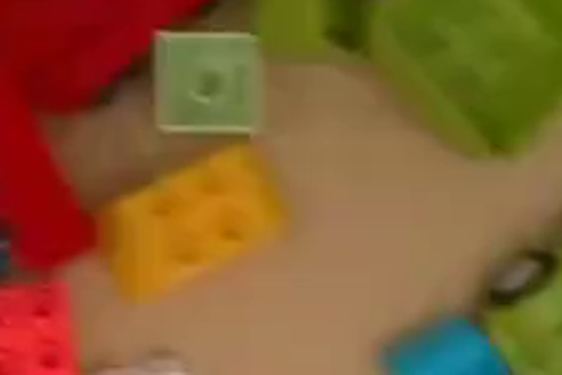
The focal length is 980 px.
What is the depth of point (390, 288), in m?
0.338
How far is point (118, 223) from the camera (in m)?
0.310
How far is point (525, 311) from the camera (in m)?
0.316
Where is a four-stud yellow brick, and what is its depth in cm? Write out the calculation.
Location: (211, 211)
Edges: (108, 261), (272, 182)
Span in the image = √((272 − 108)² + (261 − 182)²) = 182 px
Real span ≈ 5.9 cm
Depth = focal length × real span ÷ span in the image = 980 × 5.9 ÷ 182 = 31.8 cm
